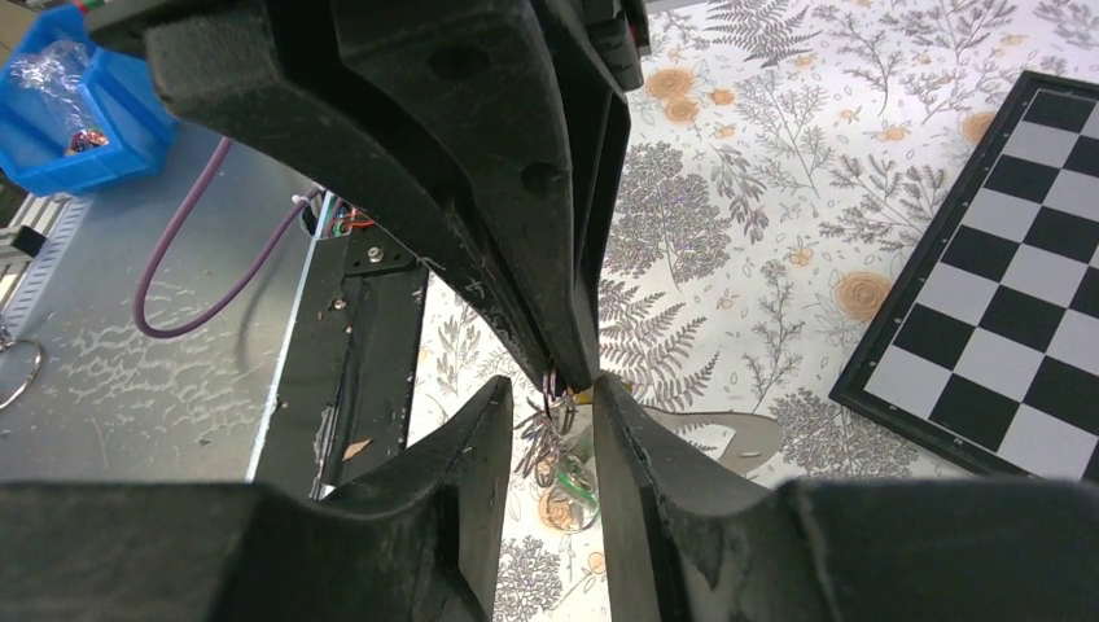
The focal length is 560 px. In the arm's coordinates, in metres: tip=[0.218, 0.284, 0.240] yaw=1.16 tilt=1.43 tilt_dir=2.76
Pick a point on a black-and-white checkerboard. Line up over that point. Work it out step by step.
Black-and-white checkerboard: pixel (971, 372)
Going straight down, the gripper lands at: (551, 386)
Gap right in the picture ≈ 0.202 m
Gap up in the picture ≈ 0.080 m
Picture right, in the arm's axes = (cos(yaw), sin(yaw)) = (cos(1.16), sin(1.16)) = (0.399, 0.917)
Picture up, in the arm's axes = (-sin(yaw), cos(yaw)) = (-0.917, 0.399)
Move = gap right × picture right + gap up × picture up = 0.202 × (0.399, 0.917) + 0.080 × (-0.917, 0.399) = (0.007, 0.217) m
New position = tip + move = (0.218, 0.284) + (0.007, 0.217) = (0.225, 0.501) m
Length of the move = √(0.007² + 0.217²) = 0.217 m
Lined up already (within 0.02 m)? 0.217 ≥ 0.02, so no
